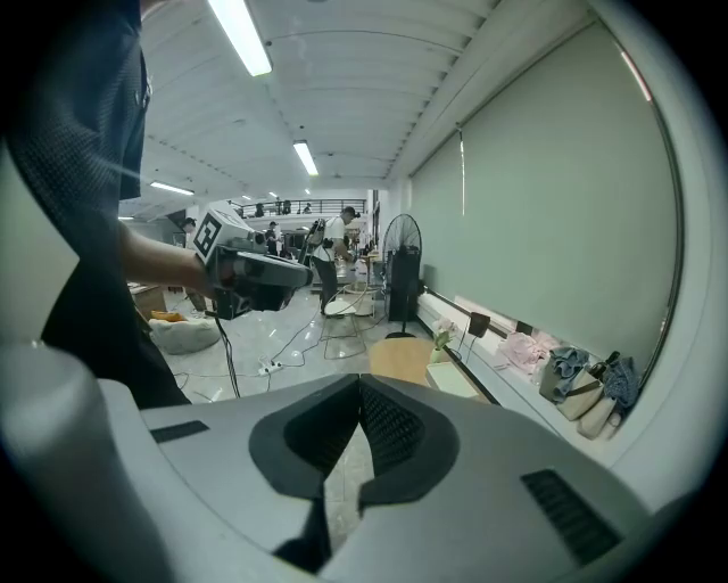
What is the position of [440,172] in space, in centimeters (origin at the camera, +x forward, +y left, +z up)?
(205.7, -111.9, 165.8)

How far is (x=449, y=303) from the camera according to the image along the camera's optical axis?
2139mm

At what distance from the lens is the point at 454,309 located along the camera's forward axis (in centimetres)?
200.2

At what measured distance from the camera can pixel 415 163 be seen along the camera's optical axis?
2673 millimetres

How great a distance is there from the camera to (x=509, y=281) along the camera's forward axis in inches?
46.63

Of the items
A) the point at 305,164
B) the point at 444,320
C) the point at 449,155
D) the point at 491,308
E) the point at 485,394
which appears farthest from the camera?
the point at 305,164

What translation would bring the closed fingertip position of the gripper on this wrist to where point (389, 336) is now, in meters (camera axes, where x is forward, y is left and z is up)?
(2.070, -0.361, -0.572)

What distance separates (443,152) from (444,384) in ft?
8.976

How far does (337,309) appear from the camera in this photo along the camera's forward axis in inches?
70.81

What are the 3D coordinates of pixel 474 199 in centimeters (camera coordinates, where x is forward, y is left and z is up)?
(149.1, -117.5, 92.7)

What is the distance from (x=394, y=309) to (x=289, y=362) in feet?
5.367

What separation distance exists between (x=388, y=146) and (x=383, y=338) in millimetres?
3253

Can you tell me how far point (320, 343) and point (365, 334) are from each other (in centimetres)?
61.8

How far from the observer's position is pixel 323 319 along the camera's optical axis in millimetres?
2687

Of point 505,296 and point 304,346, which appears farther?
point 304,346

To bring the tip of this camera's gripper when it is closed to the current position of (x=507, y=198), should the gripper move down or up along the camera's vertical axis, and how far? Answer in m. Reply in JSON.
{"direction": "up", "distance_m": 0.804}

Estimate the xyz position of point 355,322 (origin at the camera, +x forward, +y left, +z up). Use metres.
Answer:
(2.604, 0.107, -0.527)

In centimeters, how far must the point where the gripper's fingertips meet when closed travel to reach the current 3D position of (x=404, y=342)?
117.7

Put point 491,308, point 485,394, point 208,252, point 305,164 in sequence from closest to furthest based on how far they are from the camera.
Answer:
point 208,252
point 485,394
point 491,308
point 305,164

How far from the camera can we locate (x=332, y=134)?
86.61 inches

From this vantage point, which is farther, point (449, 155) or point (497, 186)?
point (449, 155)

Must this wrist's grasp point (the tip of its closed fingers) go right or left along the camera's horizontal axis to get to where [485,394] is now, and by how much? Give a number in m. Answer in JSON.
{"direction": "right", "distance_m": 0.996}

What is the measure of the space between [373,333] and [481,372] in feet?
4.599

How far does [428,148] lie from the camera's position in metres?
2.120

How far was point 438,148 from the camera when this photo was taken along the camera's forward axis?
1.991 m

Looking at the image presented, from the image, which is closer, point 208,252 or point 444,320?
point 208,252

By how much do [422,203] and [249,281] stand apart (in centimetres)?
318.2
